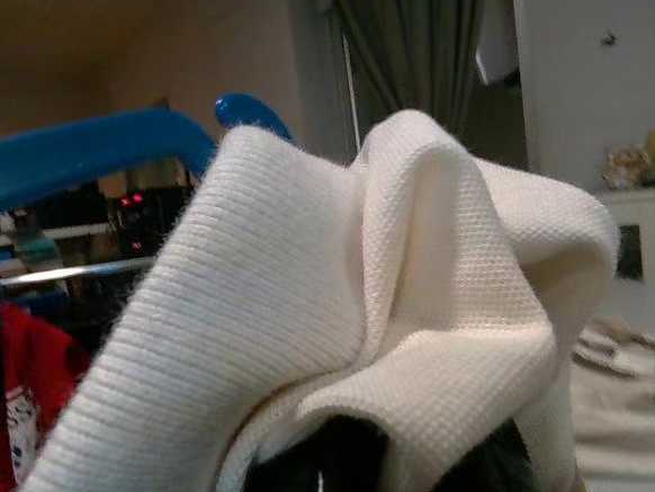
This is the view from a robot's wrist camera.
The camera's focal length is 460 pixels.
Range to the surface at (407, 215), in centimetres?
6.7
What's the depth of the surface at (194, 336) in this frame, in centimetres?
5.8
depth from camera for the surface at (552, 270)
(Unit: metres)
0.078
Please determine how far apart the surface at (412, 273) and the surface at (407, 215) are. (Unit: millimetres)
9
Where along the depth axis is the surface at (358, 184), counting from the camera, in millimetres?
72
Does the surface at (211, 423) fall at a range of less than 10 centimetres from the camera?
yep
